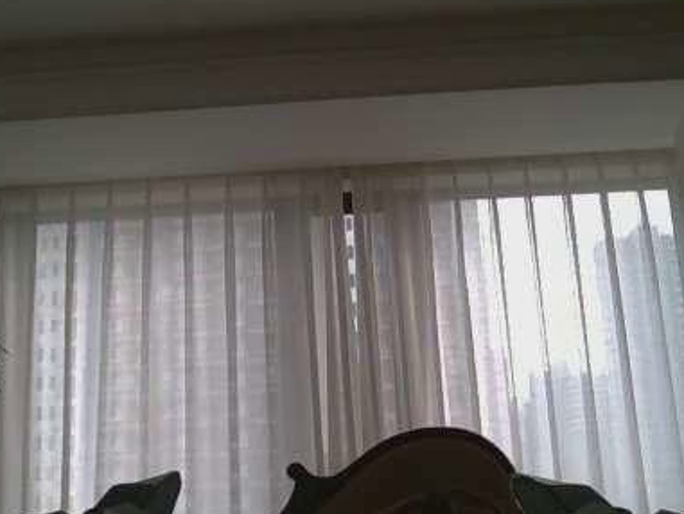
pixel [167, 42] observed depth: 259 centimeters
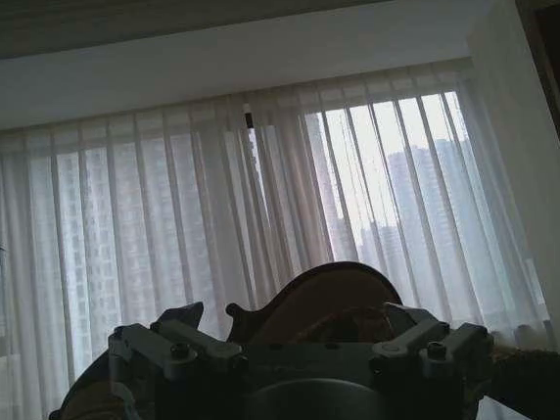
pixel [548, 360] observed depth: 95 centimeters
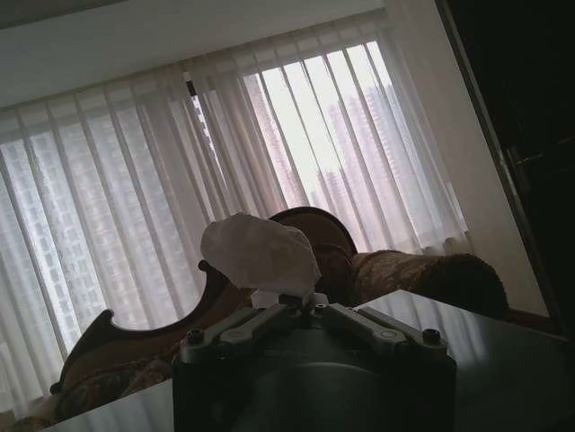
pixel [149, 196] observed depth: 242 centimeters
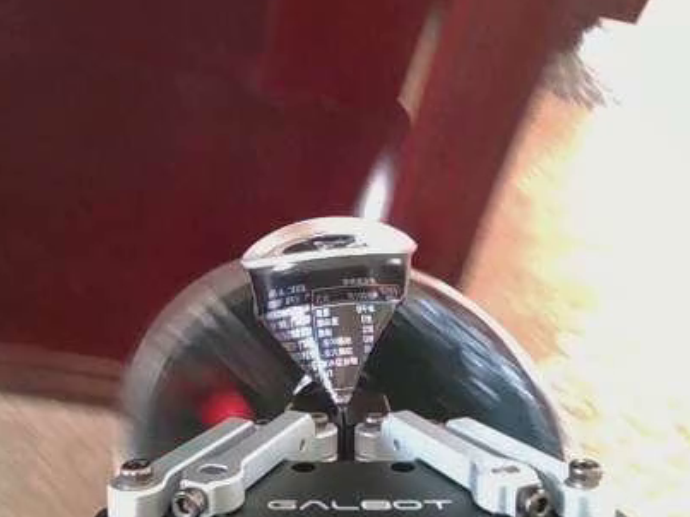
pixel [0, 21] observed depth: 68 centimeters
